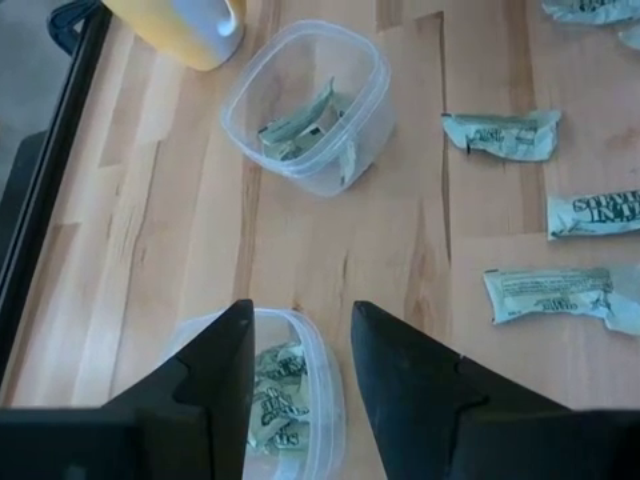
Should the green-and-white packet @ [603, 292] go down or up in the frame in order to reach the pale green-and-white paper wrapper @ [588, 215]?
up

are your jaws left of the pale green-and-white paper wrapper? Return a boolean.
true

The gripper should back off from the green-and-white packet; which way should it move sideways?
left

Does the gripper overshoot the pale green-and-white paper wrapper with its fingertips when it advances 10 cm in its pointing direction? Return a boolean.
true

